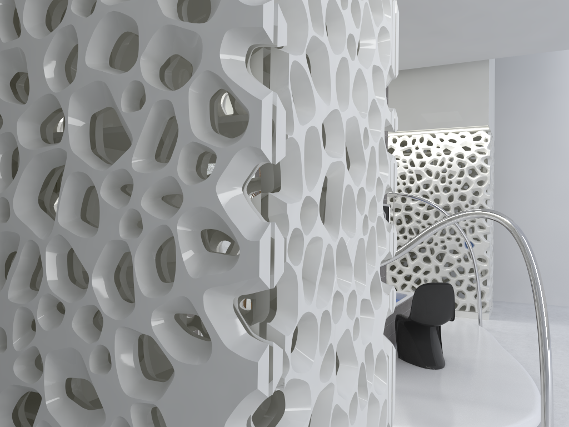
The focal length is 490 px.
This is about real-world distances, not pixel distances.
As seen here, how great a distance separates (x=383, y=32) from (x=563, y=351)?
223 inches

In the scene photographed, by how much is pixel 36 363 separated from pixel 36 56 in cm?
91

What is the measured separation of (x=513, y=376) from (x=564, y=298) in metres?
5.94

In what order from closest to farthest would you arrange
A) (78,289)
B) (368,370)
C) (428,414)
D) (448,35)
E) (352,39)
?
(78,289), (352,39), (368,370), (428,414), (448,35)

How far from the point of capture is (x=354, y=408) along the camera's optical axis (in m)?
1.67

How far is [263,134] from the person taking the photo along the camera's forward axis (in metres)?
1.06

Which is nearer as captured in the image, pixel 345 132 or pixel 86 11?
pixel 86 11

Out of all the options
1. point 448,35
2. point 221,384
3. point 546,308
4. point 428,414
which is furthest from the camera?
point 448,35

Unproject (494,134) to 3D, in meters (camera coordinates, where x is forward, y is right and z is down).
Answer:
(10.11, 4.32, -1.63)

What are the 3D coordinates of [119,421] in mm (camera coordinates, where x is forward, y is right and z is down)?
(1228, -412, 517)

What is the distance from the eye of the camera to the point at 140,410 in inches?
47.8

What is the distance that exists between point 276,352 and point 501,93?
34.0ft

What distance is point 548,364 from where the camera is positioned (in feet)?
8.57

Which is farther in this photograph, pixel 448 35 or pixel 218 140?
pixel 448 35

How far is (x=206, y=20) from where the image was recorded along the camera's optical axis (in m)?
1.86

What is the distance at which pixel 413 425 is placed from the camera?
344 cm

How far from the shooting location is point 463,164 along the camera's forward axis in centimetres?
937

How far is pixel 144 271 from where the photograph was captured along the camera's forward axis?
1213 mm

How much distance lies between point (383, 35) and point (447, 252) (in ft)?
22.5

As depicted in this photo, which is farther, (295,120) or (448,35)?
(448,35)

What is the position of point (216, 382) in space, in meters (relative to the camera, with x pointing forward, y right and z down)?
(1.09, -0.15, 0.37)

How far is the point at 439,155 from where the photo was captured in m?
9.01

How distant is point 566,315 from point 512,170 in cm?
301
